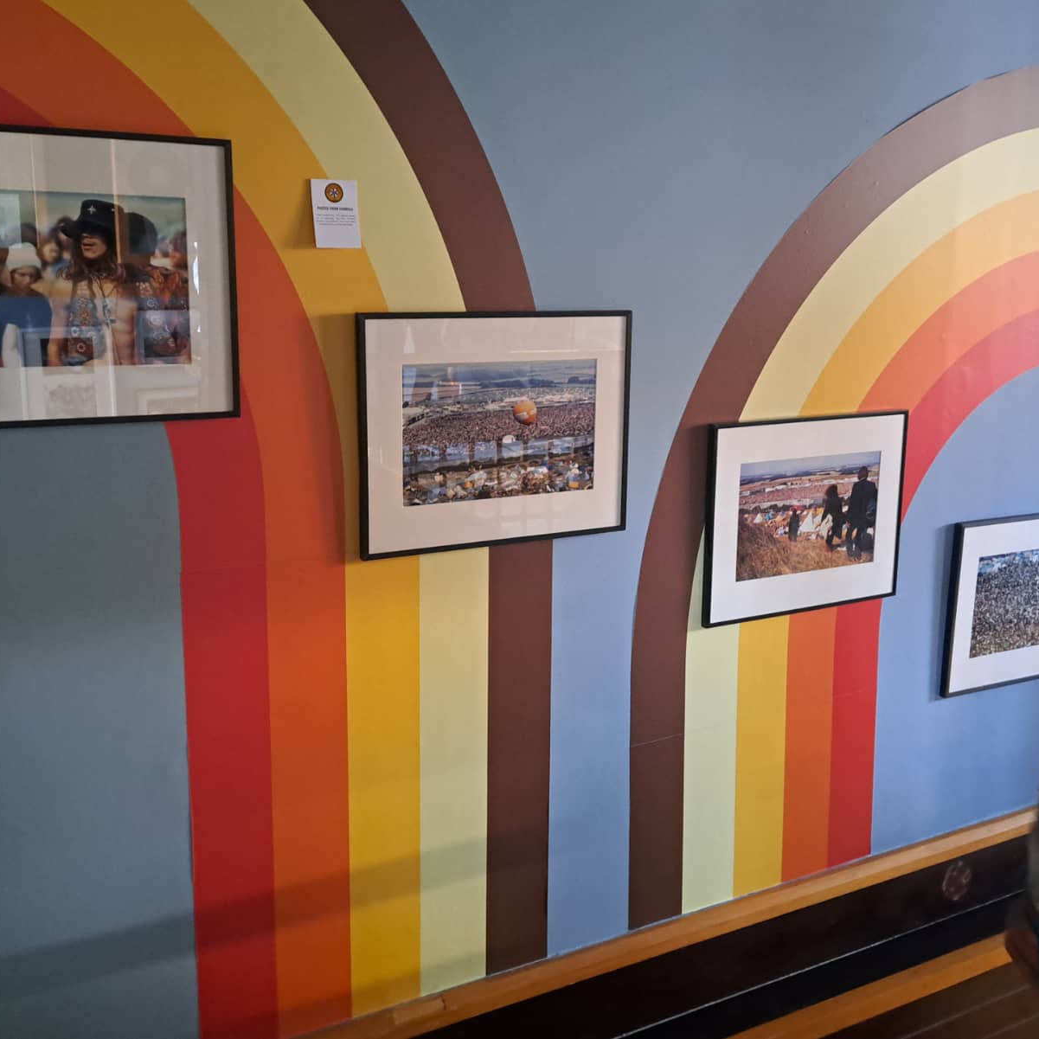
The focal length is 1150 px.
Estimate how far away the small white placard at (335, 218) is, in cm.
203.1
